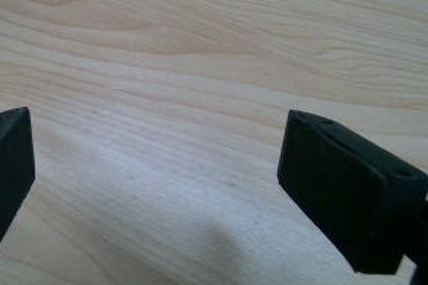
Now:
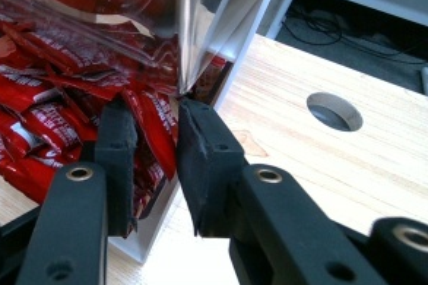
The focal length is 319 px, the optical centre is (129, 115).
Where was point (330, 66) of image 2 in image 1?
out of view
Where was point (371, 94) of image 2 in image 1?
out of view
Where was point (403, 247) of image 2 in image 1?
on the gripper
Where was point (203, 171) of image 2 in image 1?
on the gripper
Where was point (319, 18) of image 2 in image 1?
out of view
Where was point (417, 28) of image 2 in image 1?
out of view
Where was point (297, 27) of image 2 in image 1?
out of view
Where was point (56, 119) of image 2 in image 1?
out of view
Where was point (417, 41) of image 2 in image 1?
out of view
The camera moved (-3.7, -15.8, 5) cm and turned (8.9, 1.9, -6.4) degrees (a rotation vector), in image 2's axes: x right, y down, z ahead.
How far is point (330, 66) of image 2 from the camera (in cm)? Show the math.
Match in image 1: out of view, so can't triangulate
Depth by eye: about 33.9 cm
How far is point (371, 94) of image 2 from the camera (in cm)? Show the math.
Match in image 1: out of view, so can't triangulate
Depth by eye: about 31.3 cm
